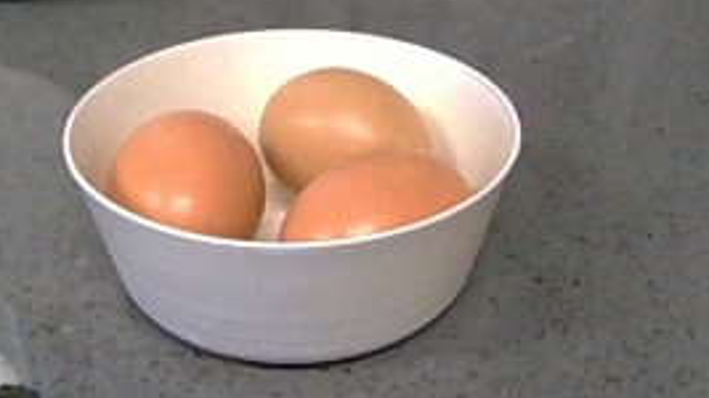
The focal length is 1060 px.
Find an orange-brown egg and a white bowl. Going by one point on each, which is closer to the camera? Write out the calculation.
Orange-brown egg: pixel (327, 115), depth ≈ 30.0 cm
White bowl: pixel (261, 301), depth ≈ 24.6 cm
Compare the depths: 24.6 < 30.0
Answer: white bowl
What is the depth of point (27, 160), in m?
0.360
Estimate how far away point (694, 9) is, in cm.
49.2
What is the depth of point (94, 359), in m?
0.271
